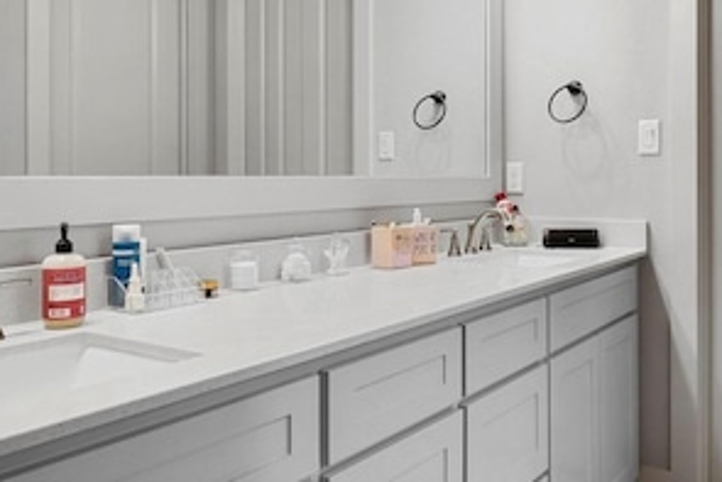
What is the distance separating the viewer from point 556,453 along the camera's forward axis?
1802mm

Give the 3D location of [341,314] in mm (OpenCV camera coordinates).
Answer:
(-28, 126, 1341)

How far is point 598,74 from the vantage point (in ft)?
7.71

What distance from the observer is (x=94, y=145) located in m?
1.47

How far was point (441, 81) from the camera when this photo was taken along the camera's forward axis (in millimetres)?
2321

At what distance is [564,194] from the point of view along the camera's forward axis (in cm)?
247

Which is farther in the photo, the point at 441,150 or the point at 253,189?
the point at 441,150

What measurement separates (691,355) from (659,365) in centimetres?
12

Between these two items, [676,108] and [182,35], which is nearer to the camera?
[182,35]

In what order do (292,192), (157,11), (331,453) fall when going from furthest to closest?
(292,192), (157,11), (331,453)

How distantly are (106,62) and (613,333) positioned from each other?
1.52 metres

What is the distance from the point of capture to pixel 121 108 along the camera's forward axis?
59.5 inches

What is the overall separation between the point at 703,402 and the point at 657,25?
1.22m

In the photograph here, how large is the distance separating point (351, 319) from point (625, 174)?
141cm

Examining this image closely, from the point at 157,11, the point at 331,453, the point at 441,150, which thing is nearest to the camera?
the point at 331,453

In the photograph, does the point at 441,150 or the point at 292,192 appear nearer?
the point at 292,192

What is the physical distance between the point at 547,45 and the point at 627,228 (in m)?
0.70

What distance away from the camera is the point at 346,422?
1191 millimetres

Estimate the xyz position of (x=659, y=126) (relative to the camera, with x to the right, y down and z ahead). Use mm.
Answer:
(962, -368, 2227)

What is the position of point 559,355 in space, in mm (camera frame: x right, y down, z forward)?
(496, 282, 1804)

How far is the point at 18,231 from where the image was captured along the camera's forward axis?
4.49ft

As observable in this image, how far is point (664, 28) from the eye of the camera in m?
2.19

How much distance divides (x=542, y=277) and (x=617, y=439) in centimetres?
79
